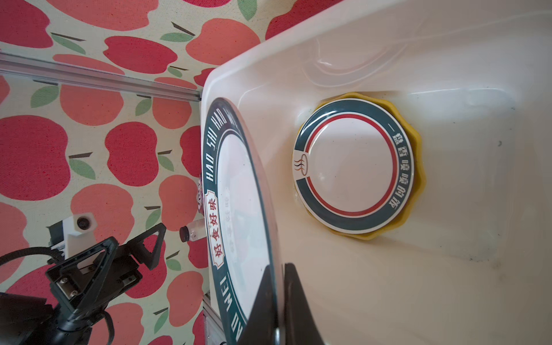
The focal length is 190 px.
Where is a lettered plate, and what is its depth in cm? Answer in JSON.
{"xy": [353, 159], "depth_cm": 27.4}
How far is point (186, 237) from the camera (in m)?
0.572
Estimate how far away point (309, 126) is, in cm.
31.1
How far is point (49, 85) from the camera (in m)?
0.478
